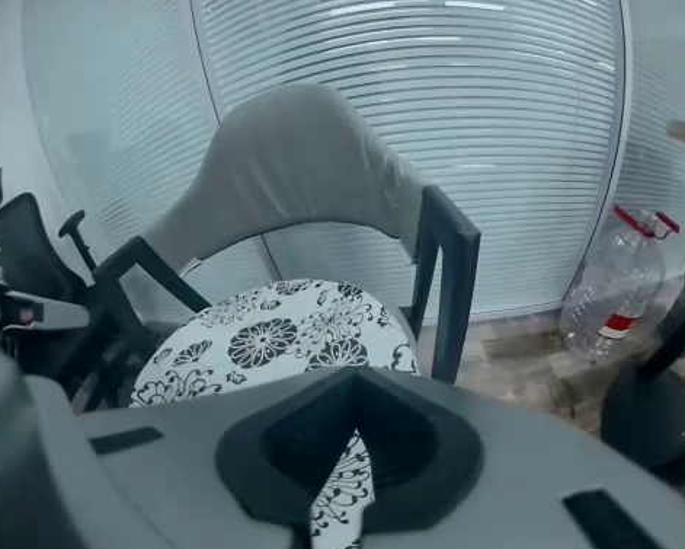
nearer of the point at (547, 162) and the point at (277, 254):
the point at (547, 162)
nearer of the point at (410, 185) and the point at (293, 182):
the point at (410, 185)
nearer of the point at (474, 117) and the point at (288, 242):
the point at (474, 117)
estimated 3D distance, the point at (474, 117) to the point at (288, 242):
565 mm
